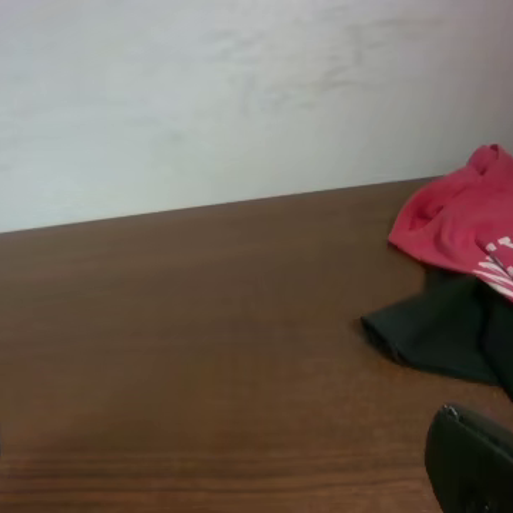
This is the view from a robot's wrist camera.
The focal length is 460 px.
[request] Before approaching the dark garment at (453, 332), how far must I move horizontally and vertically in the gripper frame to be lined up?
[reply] 175 mm to the right, 119 mm down
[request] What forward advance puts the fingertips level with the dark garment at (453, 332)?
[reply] Approximately 211 mm
